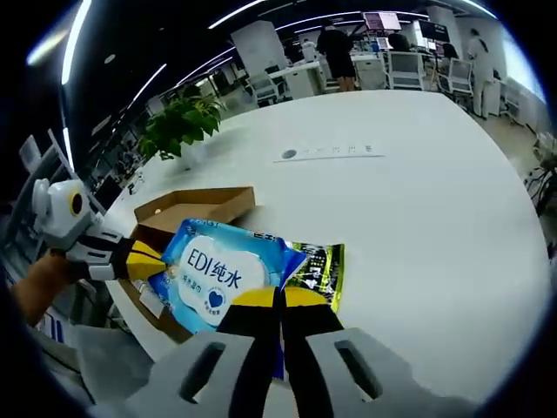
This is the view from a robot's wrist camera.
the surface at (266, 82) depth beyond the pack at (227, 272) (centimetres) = 254.4
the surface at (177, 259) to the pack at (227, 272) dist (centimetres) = 7.7
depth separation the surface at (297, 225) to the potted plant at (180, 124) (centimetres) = 24.3
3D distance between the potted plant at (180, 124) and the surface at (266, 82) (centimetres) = 282.9
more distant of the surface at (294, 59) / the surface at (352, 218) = surface at (294, 59)
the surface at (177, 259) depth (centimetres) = 17.7
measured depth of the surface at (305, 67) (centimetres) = 234.0
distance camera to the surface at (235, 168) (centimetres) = 55.2
